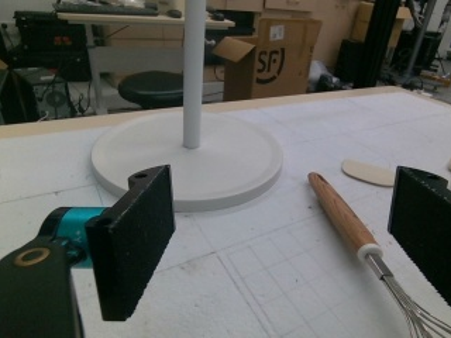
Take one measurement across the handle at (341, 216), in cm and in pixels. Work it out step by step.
Actual span ≈ 1.8 cm
Edge pixels: (333, 224), (350, 210)
Span in the image = sqrt((350 - 333)^2 + (224 - 210)^2) = 22 px
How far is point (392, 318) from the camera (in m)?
0.197
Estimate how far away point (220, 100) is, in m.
2.450
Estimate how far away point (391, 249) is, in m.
0.251
